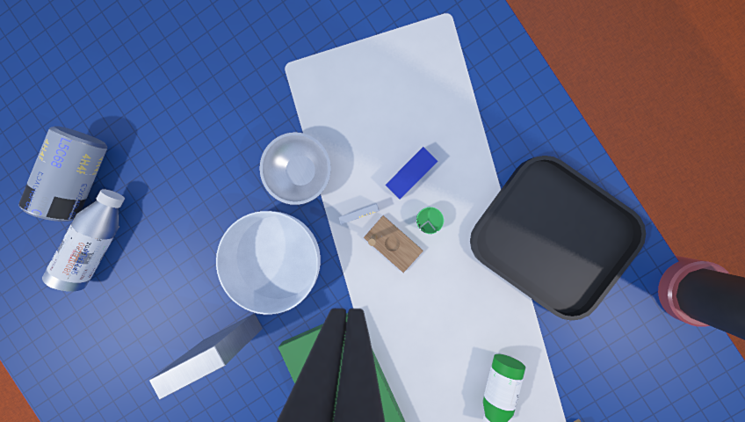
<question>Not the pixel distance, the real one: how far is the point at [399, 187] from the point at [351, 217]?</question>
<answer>roughly 7.9 centimeters</answer>
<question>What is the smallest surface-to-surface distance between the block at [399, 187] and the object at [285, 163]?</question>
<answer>roughly 7.8 centimeters</answer>
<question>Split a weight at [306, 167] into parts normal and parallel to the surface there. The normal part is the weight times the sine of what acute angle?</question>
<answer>roughly 90 degrees</answer>
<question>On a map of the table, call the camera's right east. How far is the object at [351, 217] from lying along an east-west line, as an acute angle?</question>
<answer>roughly 20 degrees</answer>
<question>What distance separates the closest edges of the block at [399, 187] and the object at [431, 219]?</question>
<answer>roughly 3.1 centimeters</answer>
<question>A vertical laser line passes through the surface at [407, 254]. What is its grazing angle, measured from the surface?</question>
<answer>roughly 90 degrees</answer>
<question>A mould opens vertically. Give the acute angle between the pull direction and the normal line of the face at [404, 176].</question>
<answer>roughly 0 degrees</answer>
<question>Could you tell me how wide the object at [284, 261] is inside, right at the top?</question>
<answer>roughly 13.7 centimeters</answer>
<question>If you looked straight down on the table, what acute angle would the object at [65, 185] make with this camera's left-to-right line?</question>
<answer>roughly 65 degrees</answer>
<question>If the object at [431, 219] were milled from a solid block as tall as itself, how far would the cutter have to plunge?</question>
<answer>roughly 1.8 centimeters</answer>
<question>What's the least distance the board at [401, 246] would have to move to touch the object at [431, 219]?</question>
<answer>roughly 2.0 centimeters</answer>
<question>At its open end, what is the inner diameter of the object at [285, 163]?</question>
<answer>roughly 9.2 centimeters</answer>
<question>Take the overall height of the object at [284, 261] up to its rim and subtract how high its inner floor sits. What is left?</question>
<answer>roughly 4.4 centimeters</answer>
